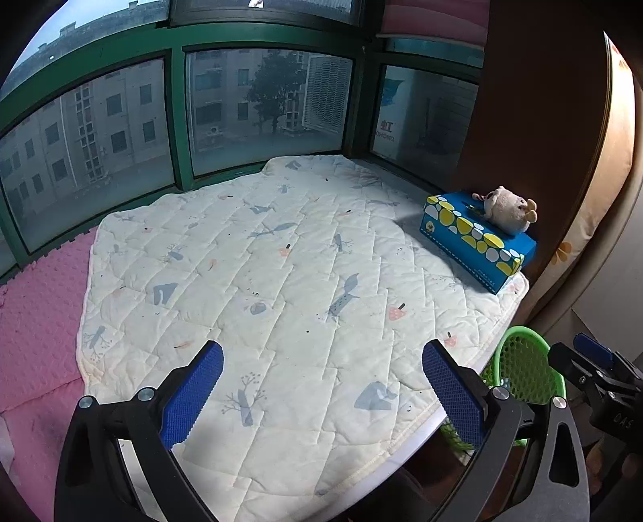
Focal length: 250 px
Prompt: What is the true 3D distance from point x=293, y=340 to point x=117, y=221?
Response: About 0.536 m, straight-line.

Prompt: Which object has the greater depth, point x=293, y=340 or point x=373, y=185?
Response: Point x=373, y=185 is further away.

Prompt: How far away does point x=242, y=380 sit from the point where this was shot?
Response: I'd say 0.250 m.

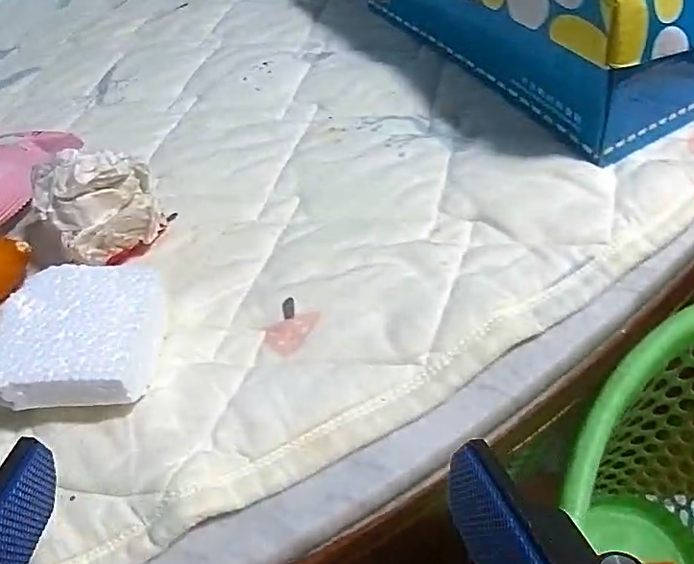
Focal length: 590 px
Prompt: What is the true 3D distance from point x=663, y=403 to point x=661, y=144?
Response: About 0.150 m, straight-line.

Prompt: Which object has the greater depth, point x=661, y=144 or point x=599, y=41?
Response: Point x=661, y=144 is further away.

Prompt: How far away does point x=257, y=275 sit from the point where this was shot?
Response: I'd say 0.234 m.

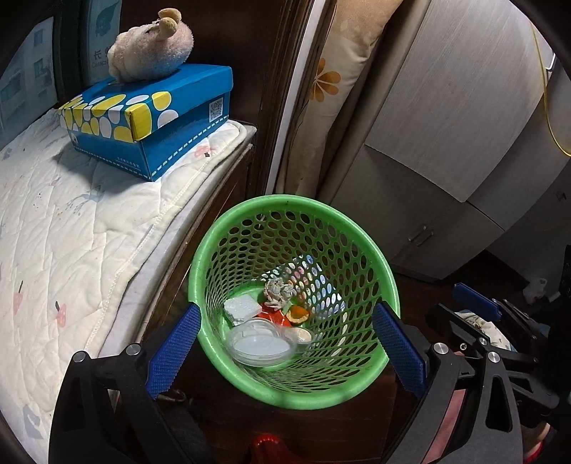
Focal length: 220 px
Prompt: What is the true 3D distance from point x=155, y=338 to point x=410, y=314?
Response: About 1.009 m, straight-line.

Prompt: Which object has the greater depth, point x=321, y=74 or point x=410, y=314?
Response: Point x=410, y=314 is further away.

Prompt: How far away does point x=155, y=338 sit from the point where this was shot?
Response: I'd say 0.075 m.

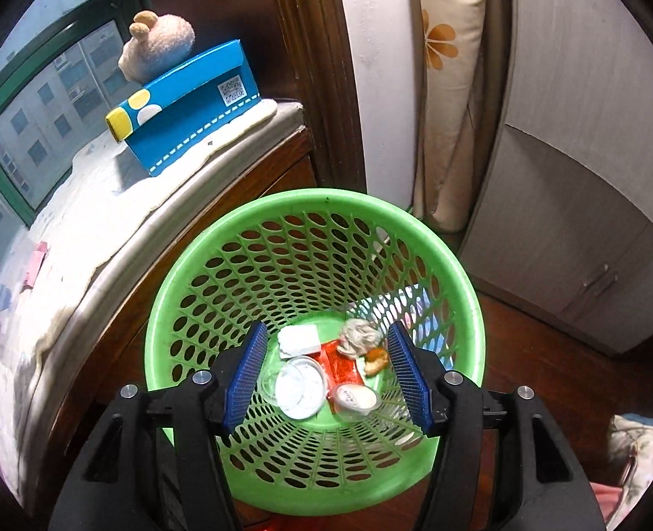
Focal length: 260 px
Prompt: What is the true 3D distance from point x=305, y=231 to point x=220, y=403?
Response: About 0.221 m, straight-line.

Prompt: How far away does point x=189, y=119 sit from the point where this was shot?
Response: I'd say 0.206 m.

